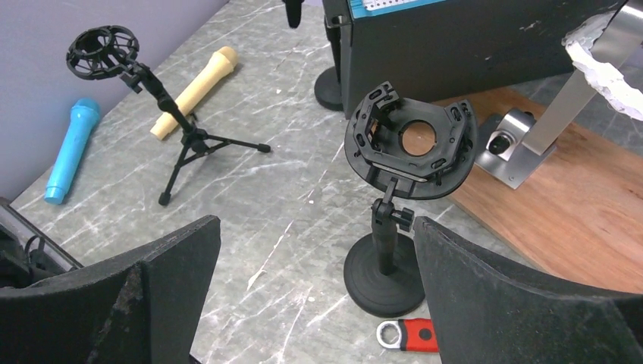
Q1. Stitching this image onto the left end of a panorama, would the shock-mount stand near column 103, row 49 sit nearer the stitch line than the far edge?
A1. No.

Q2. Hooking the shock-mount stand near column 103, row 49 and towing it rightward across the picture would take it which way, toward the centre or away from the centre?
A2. Toward the centre.

